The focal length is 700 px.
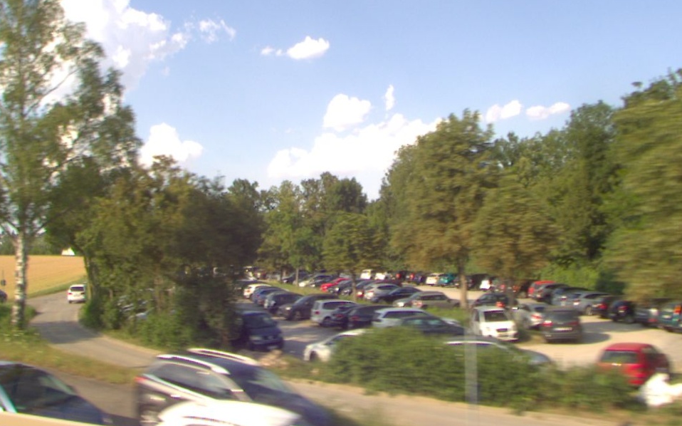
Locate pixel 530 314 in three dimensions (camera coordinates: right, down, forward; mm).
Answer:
(10500, 5468, 39301)

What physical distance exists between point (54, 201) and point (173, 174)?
984cm

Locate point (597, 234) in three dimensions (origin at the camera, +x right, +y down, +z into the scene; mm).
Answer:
(20249, 1766, 56849)

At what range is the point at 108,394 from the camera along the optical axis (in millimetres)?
17594

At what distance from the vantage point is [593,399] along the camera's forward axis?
19220 millimetres

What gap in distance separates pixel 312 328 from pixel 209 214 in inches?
574

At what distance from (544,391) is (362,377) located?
6317mm

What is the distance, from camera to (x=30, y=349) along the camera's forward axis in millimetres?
22217

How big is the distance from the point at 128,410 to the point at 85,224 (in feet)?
106

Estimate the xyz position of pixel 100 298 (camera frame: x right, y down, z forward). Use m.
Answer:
(-14.79, 5.02, 41.80)

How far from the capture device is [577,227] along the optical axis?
56865mm

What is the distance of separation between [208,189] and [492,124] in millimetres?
20754

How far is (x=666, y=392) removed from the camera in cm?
1942

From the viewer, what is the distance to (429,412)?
20172 millimetres

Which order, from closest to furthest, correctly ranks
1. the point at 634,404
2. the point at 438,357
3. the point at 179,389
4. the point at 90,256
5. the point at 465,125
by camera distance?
the point at 179,389
the point at 634,404
the point at 438,357
the point at 465,125
the point at 90,256

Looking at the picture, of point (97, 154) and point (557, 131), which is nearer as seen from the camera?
point (97, 154)

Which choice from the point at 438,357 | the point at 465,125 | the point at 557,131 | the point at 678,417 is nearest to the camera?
the point at 678,417

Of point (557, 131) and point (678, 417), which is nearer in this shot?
point (678, 417)

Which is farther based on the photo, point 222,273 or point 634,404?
point 222,273

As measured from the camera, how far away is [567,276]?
62.5 meters

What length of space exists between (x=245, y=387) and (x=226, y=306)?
657 inches

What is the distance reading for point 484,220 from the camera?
34843 millimetres

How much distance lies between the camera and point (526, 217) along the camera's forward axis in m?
34.5
